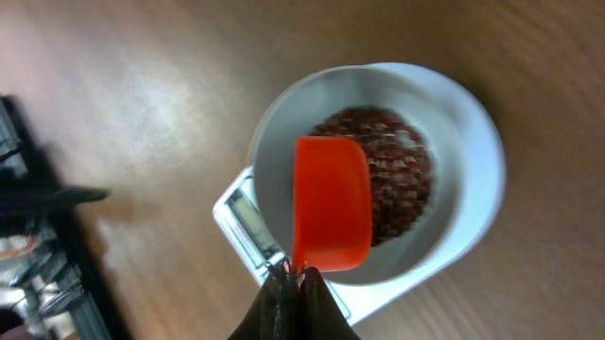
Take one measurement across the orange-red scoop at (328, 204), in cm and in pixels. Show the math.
Real span ≈ 2.8 cm
Opposite edges: (294, 204), (370, 204)
Span in pixels = 370 - 294 = 76 px
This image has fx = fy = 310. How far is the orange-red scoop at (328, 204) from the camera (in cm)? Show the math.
Depth = focal length · real span / span in pixels = 310 · 2.8 / 76 = 11.4 cm
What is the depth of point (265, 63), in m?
0.288
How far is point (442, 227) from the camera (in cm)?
15.7
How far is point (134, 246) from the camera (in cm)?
36.8
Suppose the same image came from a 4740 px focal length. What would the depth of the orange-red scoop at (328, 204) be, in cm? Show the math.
Depth = focal length · real span / span in pixels = 4740 · 2.8 / 76 = 174.6 cm
